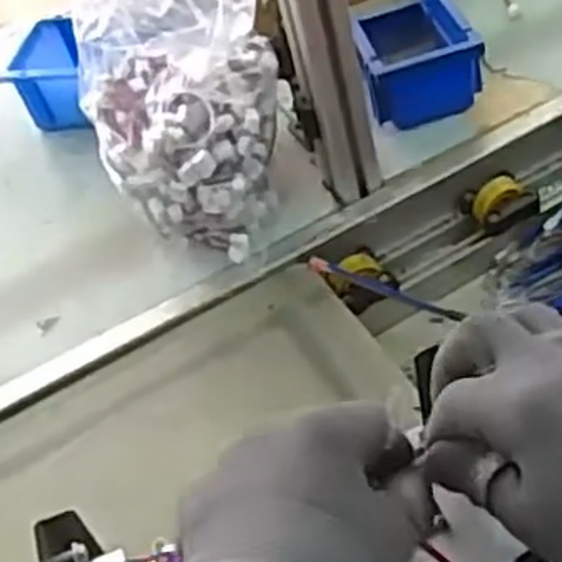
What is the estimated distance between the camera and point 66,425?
0.721 m

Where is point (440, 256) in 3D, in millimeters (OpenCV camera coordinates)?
(140, -21, 828)

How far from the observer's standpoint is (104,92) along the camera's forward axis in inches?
30.54

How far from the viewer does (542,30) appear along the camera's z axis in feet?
3.033

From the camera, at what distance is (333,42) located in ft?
2.334

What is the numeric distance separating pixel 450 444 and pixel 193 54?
441mm

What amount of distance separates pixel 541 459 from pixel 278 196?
51.6 cm

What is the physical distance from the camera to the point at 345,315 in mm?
744

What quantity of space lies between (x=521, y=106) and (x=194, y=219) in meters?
0.312

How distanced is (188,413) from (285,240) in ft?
0.550

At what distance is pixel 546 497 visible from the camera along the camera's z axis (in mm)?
351

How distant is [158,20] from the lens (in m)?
0.773

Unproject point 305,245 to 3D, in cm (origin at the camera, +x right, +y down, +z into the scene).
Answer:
(2.1, -3.0, 79.1)

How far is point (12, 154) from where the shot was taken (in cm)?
98.6

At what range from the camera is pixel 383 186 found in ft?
2.675

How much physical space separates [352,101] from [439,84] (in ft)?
0.403

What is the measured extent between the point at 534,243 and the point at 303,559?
52.1 centimetres

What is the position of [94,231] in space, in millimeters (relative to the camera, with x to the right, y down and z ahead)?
(-159, -43, 864)
